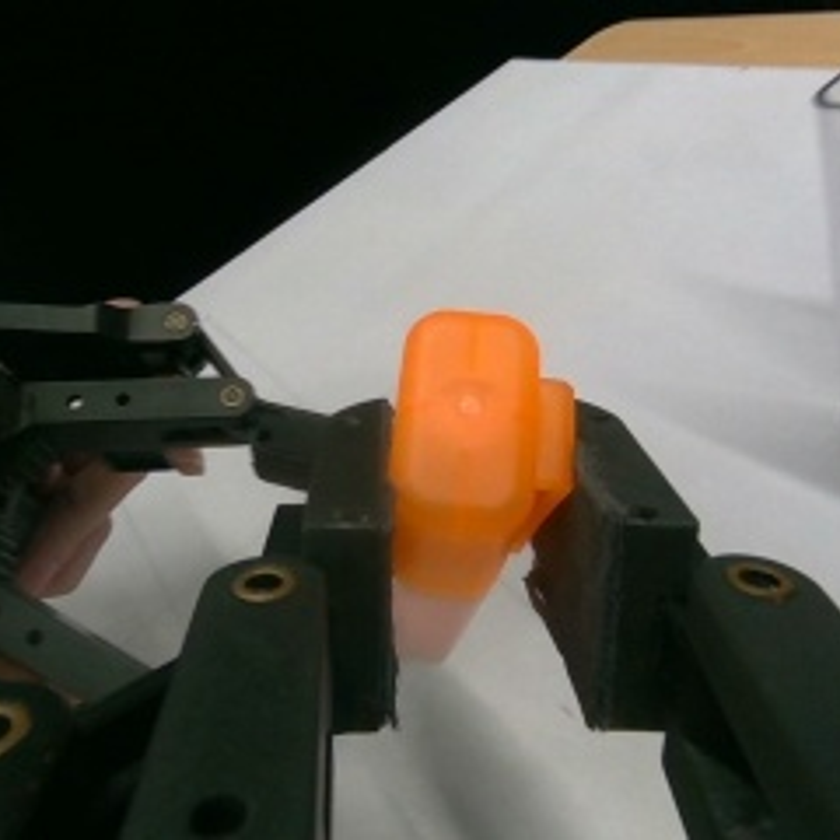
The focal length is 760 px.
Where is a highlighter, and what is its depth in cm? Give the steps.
Position in the image: (463, 460)
Opposite edges: (390, 486), (572, 486)
Apparent size = 572 − 390 = 182 px
Real size ≈ 2.1 cm
Depth = focal length × real size / apparent size = 760 × 2.1 / 182 = 8.8 cm
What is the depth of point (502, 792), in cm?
18.9
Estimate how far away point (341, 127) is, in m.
1.17
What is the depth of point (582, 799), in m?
0.18
